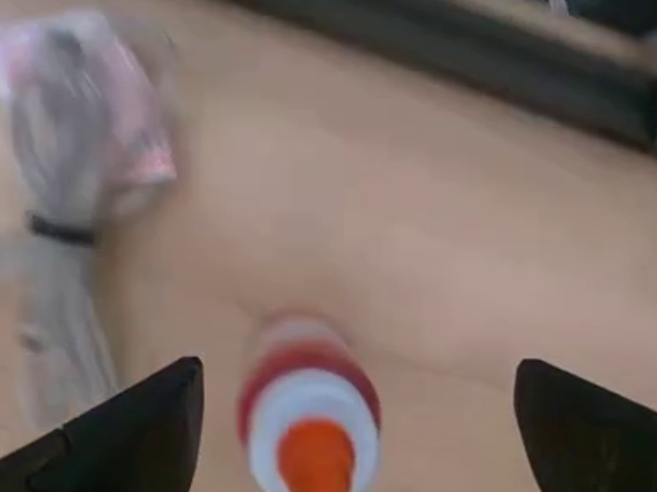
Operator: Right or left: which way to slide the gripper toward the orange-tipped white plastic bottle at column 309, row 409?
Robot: left
